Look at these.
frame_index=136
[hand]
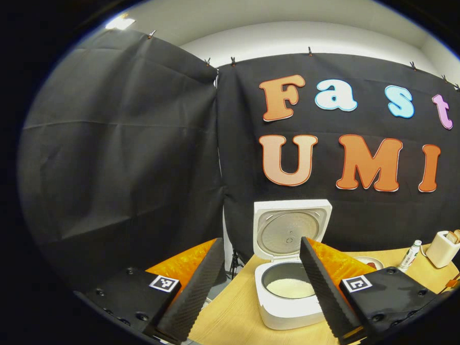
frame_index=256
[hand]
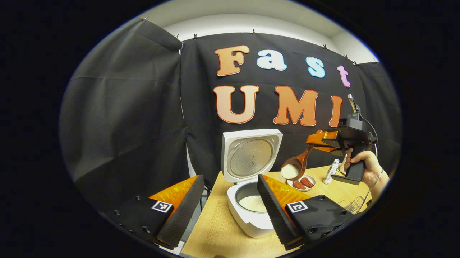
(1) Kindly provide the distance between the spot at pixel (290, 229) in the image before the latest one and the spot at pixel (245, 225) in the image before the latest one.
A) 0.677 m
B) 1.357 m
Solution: A
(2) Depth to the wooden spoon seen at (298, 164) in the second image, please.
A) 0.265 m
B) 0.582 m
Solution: A
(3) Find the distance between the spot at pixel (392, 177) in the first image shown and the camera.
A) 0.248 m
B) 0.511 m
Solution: B
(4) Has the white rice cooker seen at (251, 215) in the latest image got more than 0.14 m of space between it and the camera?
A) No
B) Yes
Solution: B
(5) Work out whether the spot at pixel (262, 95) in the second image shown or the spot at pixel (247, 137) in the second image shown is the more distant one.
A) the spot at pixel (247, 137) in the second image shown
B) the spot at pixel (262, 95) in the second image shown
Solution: B
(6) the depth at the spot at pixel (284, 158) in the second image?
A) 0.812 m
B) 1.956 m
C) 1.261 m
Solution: A
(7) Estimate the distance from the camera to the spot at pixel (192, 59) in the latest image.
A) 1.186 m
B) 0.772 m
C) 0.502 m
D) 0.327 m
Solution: B
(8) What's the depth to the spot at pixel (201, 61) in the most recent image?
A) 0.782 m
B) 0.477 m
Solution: A
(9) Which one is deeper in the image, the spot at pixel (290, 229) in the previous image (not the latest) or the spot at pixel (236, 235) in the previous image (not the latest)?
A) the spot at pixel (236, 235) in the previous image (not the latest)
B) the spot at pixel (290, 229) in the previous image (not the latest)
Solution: A
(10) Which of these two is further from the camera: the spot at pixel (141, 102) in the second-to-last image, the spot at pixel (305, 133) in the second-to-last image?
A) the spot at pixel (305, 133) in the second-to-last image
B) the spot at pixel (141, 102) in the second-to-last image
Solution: A
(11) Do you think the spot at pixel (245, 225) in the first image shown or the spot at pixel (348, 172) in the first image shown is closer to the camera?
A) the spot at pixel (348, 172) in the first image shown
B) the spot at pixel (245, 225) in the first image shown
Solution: A
